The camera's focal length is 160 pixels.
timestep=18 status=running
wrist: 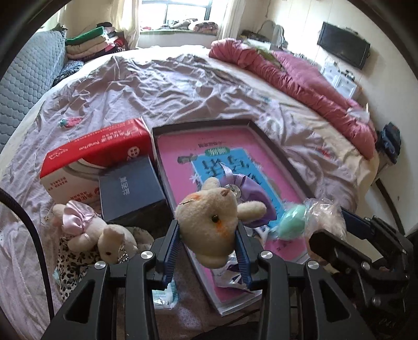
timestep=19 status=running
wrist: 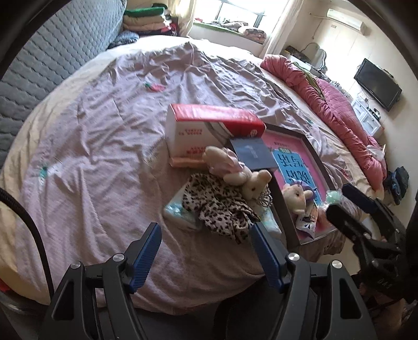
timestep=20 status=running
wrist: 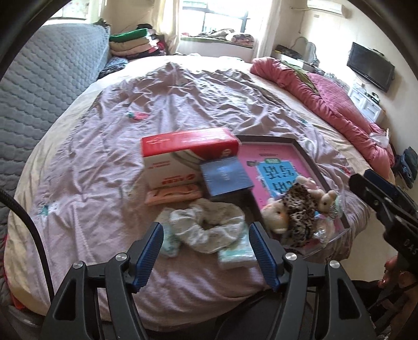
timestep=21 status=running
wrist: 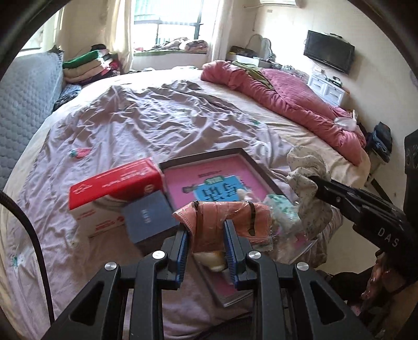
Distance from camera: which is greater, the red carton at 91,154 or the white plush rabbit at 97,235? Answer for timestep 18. red carton
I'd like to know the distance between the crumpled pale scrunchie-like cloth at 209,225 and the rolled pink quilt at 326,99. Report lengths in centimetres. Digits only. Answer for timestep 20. 105.3
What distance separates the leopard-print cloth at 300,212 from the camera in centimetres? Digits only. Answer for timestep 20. 21.6
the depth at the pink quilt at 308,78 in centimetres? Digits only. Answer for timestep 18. 61.4
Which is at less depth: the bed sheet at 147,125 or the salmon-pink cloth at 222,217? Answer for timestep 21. salmon-pink cloth
